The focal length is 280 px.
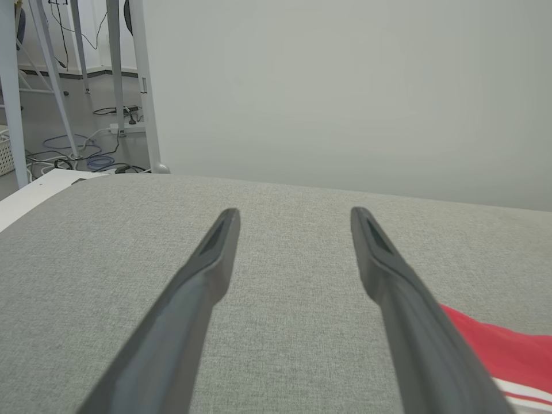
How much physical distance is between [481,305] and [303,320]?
0.182 m

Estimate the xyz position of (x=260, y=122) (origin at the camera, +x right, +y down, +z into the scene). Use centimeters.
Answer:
(-3.5, -19.9, 65.1)

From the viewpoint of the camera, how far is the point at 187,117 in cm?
66.8

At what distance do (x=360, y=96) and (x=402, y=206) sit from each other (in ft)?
0.925

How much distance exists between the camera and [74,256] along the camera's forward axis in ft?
0.960

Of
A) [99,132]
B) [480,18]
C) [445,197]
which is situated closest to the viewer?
[480,18]

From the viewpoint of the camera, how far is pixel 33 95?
6.772 ft

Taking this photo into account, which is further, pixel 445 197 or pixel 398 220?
pixel 445 197

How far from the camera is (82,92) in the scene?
2.112m

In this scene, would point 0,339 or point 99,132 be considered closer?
point 0,339

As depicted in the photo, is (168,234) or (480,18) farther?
(480,18)

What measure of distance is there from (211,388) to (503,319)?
27.0 cm

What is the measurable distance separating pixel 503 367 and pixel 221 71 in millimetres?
645

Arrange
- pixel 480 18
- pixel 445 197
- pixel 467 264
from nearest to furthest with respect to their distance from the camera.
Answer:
pixel 467 264 → pixel 480 18 → pixel 445 197

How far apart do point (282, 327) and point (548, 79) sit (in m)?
0.708

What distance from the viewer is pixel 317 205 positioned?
0.412 metres

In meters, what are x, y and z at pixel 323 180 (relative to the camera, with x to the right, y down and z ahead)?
(0.122, -0.069, 0.711)

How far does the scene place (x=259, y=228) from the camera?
347 millimetres

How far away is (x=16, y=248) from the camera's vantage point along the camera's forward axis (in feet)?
1.005

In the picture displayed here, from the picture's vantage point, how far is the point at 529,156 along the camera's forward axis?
60.7cm

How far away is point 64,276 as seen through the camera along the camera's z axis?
0.887ft

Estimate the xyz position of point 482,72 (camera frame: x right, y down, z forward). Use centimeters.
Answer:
(41.5, -27.1, 52.9)

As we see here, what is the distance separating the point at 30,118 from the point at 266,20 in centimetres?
185.8
